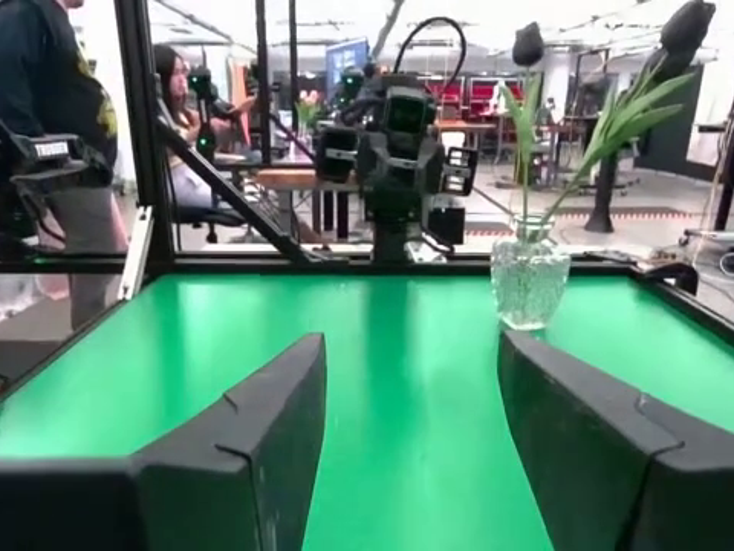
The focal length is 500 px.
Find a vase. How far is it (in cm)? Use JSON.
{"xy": [529, 262], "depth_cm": 56.3}
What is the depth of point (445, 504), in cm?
33.2
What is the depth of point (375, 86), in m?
0.592
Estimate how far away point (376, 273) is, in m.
0.806
